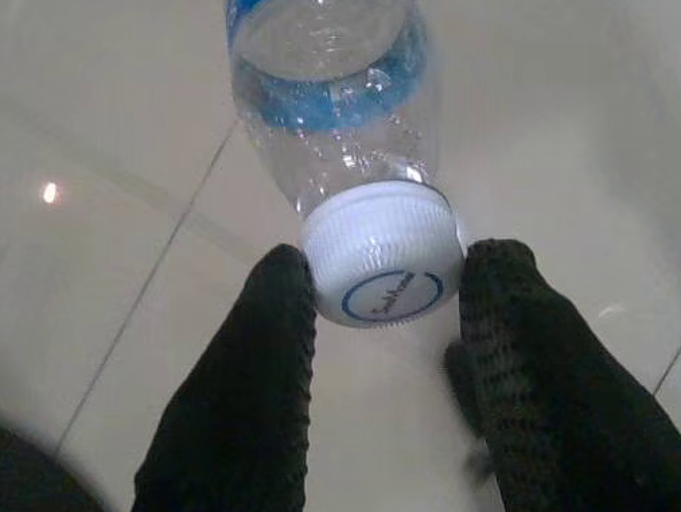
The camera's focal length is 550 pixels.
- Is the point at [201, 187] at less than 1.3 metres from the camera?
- Yes
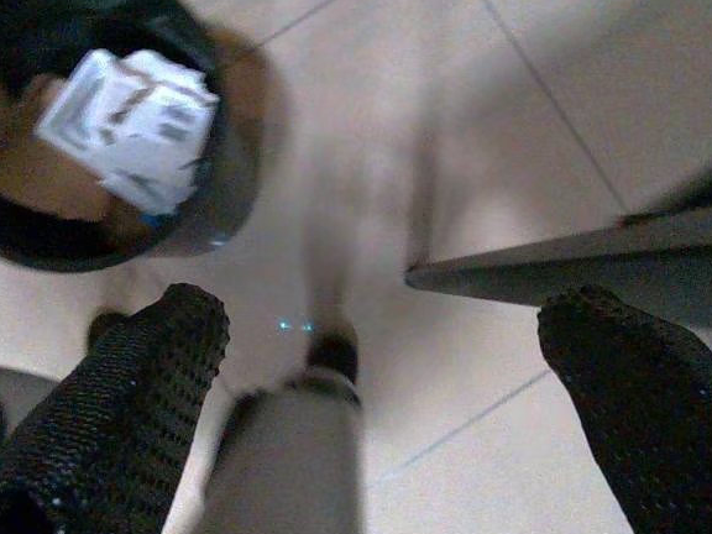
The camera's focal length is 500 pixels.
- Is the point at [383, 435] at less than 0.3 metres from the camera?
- No
